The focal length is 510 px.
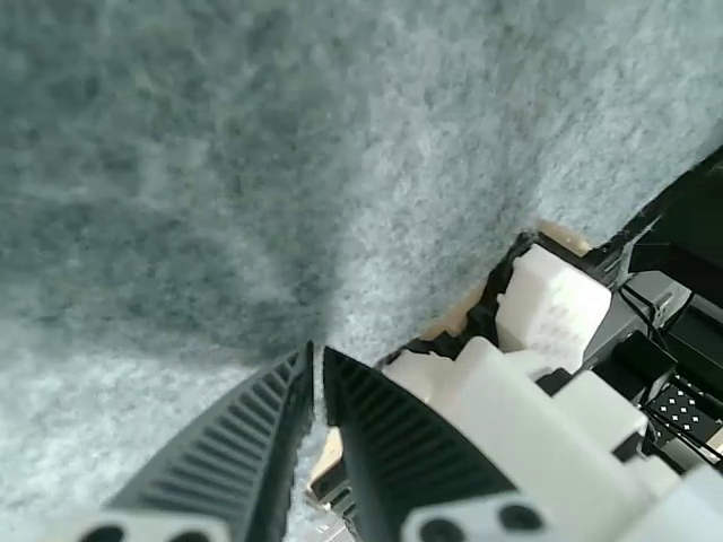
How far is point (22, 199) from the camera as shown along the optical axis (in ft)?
0.24

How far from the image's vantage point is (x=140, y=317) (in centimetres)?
10.2

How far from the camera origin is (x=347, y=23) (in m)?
0.09

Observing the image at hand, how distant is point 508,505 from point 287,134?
0.07 metres

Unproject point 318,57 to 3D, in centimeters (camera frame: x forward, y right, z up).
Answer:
(8.6, -0.5, 3.5)

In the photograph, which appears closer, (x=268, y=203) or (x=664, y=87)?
(x=268, y=203)

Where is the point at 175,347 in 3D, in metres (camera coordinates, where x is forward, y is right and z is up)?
(0.113, -0.038, -0.017)

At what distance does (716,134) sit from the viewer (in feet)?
0.79

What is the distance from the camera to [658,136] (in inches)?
7.84

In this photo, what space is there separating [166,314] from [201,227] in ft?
0.07

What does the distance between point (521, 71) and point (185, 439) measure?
4.25 inches

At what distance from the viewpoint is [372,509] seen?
0.09 metres

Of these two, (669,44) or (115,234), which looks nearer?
(115,234)

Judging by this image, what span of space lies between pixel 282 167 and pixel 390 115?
25 millimetres

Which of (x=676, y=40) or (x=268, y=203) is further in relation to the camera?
(x=676, y=40)

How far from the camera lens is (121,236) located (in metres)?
0.09

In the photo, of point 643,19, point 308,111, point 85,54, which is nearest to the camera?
point 85,54

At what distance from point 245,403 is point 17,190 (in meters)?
0.06

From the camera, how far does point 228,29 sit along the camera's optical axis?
75 mm

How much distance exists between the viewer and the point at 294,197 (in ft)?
0.34

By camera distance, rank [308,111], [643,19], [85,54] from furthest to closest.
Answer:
[643,19]
[308,111]
[85,54]

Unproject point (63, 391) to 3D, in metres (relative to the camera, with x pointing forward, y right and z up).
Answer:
(0.102, -0.057, -0.024)

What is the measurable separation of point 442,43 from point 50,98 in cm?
6.9
